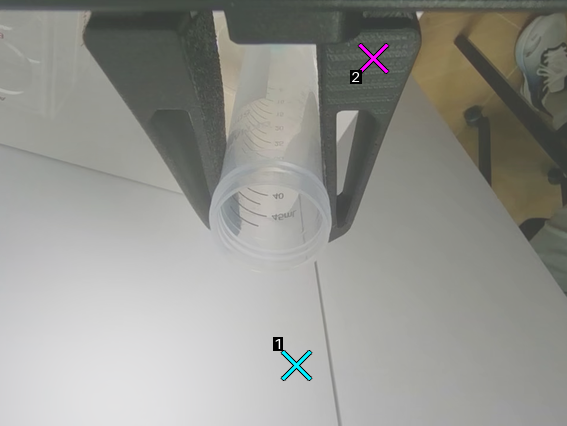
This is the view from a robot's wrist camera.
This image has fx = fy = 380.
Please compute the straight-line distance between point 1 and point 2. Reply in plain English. I get 26.9 cm.
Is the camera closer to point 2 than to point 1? Yes
